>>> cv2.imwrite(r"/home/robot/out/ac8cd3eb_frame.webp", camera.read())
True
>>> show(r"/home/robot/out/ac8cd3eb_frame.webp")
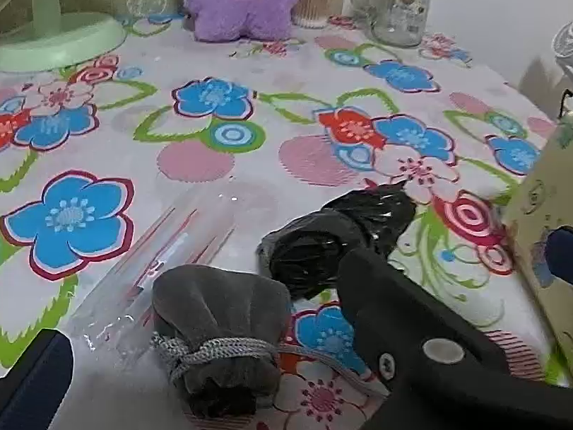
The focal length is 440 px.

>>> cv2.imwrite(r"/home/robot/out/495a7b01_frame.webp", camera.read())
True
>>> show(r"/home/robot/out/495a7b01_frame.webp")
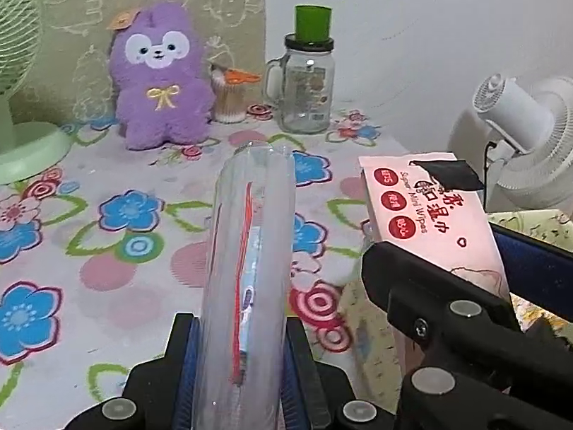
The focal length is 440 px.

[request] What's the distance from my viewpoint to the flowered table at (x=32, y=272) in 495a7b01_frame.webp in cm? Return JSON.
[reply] {"estimate_cm": 39}
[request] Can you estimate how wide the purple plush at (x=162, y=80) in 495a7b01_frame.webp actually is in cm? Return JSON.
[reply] {"estimate_cm": 14}
